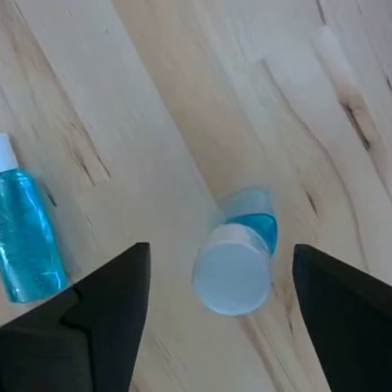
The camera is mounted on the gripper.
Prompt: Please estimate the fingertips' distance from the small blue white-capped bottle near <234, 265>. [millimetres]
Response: 10 mm

